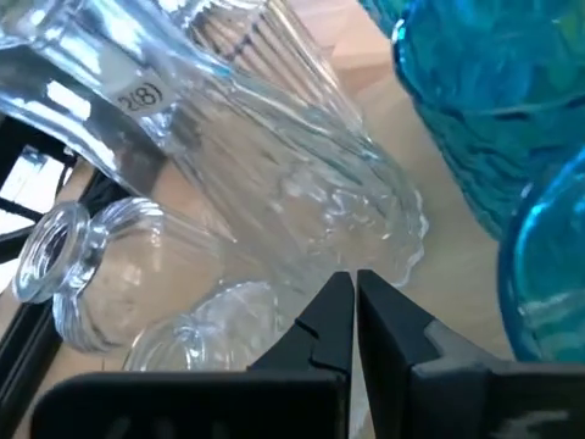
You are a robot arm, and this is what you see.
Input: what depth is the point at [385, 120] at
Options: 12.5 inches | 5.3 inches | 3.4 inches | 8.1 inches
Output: 8.1 inches
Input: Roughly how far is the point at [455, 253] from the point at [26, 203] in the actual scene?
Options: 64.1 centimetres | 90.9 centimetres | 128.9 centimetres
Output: 64.1 centimetres
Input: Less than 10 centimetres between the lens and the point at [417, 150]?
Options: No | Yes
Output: No
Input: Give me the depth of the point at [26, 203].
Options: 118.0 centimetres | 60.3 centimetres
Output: 60.3 centimetres
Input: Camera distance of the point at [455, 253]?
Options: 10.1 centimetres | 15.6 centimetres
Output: 15.6 centimetres
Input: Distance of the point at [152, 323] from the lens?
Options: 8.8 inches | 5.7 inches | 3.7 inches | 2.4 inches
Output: 5.7 inches
